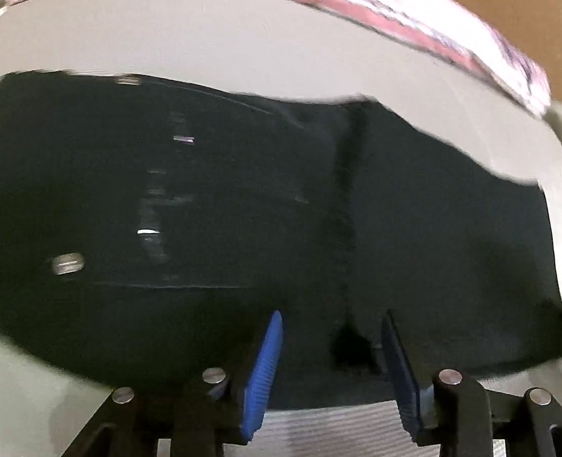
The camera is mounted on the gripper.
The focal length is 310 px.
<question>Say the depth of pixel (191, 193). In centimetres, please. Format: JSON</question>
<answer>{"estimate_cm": 17.2}</answer>
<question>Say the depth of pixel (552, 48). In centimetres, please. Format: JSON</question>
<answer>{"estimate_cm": 45.0}</answer>
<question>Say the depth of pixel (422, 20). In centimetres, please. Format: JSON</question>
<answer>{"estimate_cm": 36.6}</answer>
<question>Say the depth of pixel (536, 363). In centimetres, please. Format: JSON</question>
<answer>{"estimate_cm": 18.0}</answer>
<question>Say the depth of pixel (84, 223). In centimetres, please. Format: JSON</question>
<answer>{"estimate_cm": 14.4}</answer>
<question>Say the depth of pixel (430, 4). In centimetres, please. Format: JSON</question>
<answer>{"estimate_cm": 35.7}</answer>
